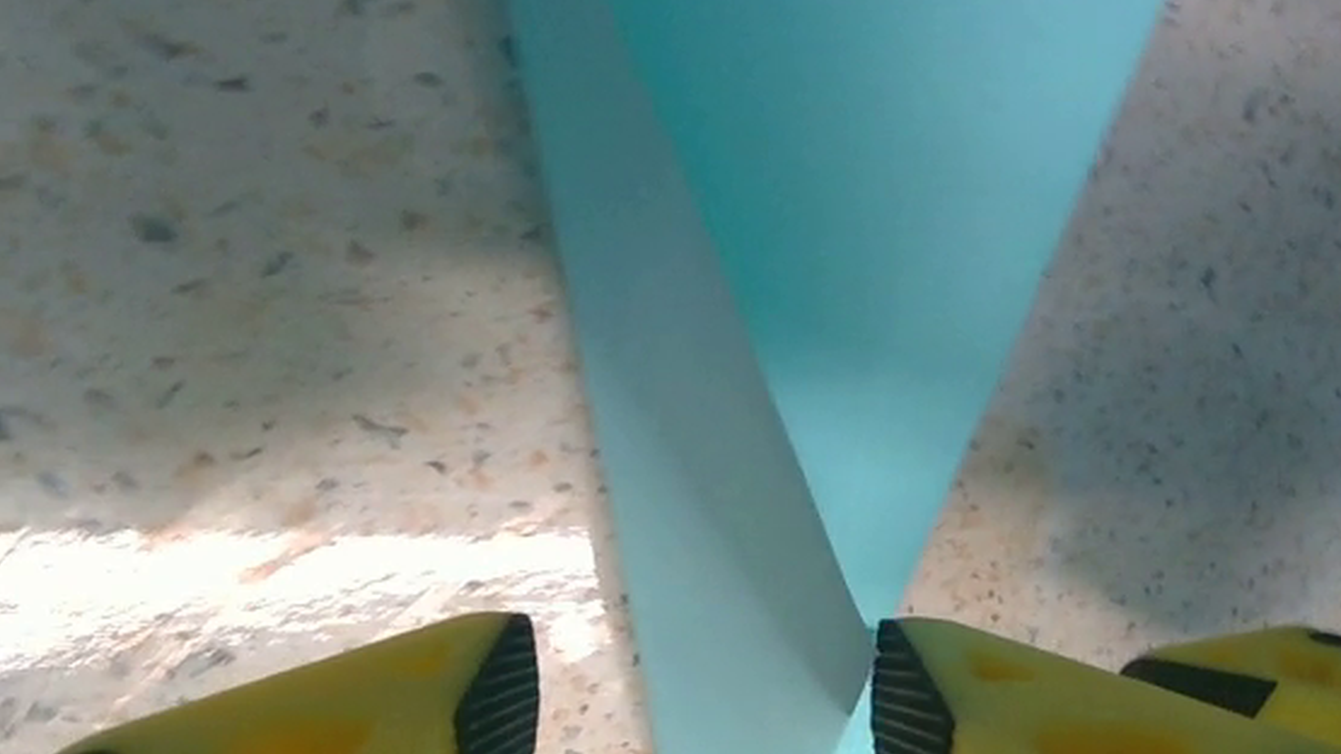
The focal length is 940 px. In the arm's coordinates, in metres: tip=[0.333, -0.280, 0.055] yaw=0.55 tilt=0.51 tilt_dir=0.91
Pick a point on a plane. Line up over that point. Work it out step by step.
Plane: pixel (837, 170)
Going straight down, the gripper lands at: (560, 479)
Gap right in the picture ~ 0.038 m
Gap up in the picture ~ 0.041 m
Picture right, in the arm's axes = (cos(yaw), sin(yaw)) = (cos(0.55), sin(0.55)) = (0.853, 0.523)
Picture up, in the arm's axes = (-sin(yaw), cos(yaw)) = (-0.523, 0.853)
Move = gap right * picture right + gap up * picture up = 0.038 * (0.853, 0.523) + 0.041 * (-0.523, 0.853) = (0.011, 0.055) m
Target = tip + move = (0.333, -0.280) + (0.011, 0.055) = (0.344, -0.225) m
Distance to move = sqrt(0.011**2 + 0.055**2) = 0.056 m
Lined up already (within 0.02 m)? 0.056 >= 0.02, so no
